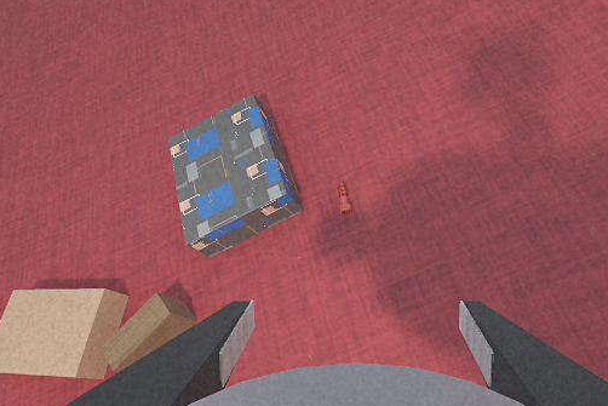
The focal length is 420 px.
Estimate how far the block at (x=148, y=331) sits to the left or right of the gripper tips.
left 14.2cm
State the lateral offset of the box at (x=56, y=332) with respect to the gripper tips.
left 22.4cm
To aim straight at the block at (x=148, y=331), how far up or down in the gripper's own frame should the gripper travel?
down 6.9cm
To get my fingers lined up with the bolt, which way and how far do I move sideways?
left 1.1cm
To get the tool pointing straight at the box at (x=231, y=177), which way do I go and by how much?
left 9.6cm, up 3.0cm
Side offset from my fingertips to point (x=113, y=143)?
left 25.1cm
